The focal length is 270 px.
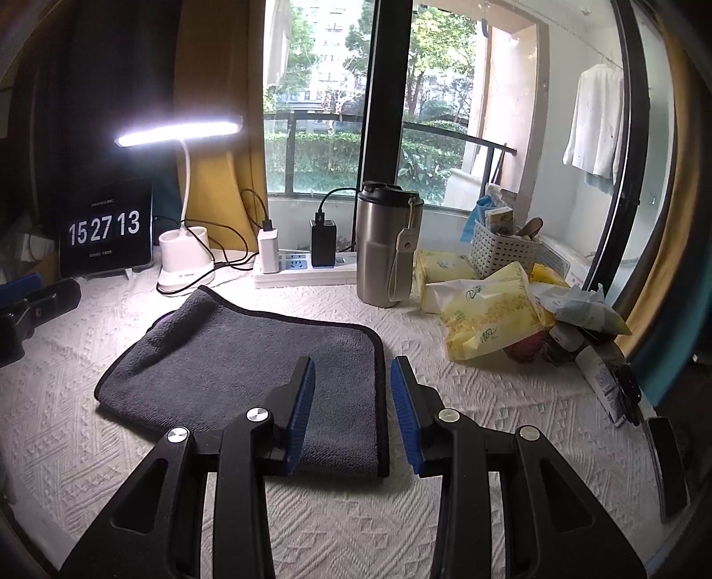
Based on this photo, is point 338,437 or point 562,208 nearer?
point 338,437

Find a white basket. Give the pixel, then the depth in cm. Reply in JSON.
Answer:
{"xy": [503, 250], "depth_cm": 37.4}

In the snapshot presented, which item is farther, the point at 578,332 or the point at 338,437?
the point at 578,332

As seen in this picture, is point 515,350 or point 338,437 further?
point 515,350

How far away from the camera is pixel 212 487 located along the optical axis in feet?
0.506

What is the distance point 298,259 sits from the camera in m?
0.447

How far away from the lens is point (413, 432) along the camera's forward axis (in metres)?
0.076

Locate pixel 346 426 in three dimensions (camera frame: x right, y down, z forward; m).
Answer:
(-0.005, 0.113, 0.210)

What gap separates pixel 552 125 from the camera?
4.610ft

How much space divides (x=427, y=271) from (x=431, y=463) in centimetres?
34.1

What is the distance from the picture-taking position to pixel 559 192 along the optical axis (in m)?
1.688

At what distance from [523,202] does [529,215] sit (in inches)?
5.05

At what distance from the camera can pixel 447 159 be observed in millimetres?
2091

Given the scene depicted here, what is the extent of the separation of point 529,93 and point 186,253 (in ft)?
7.897

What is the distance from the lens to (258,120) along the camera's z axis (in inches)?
13.77

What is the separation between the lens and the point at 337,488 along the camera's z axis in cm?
17.2

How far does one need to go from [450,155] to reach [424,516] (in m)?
2.475

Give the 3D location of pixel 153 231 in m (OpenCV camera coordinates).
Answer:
(-0.381, -0.115, 0.418)
